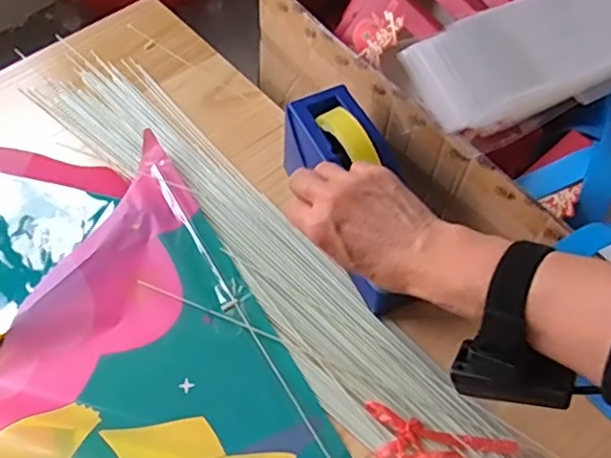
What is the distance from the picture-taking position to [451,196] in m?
0.596

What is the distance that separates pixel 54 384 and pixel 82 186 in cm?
22.0

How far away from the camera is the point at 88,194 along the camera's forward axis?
638mm

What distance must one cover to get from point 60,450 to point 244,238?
257mm

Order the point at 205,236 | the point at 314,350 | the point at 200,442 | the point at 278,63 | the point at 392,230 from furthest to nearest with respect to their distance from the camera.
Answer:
the point at 278,63, the point at 205,236, the point at 314,350, the point at 200,442, the point at 392,230

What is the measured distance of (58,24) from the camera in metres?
1.616

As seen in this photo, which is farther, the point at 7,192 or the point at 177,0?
the point at 177,0

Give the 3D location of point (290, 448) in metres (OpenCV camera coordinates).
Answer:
(-0.013, 0.185, 0.500)

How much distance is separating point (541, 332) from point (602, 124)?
0.312 metres

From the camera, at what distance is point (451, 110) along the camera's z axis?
553mm

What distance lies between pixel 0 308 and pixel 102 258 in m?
0.104

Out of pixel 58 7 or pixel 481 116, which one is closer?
pixel 481 116

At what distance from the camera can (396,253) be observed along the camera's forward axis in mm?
394

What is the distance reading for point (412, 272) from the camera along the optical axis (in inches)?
15.20

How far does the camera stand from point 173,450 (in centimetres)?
48.4

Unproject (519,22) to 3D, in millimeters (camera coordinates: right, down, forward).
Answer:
(195, -188, 585)

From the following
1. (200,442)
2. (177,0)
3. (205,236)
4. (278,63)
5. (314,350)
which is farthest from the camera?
(177,0)

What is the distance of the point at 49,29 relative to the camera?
163.3 centimetres

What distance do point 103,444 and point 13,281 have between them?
0.197 m

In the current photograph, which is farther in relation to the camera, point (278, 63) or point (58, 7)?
point (58, 7)

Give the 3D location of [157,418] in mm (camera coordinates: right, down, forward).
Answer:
(-127, 163, 511)

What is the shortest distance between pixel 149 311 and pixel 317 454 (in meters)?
0.206

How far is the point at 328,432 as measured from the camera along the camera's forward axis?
0.506 metres
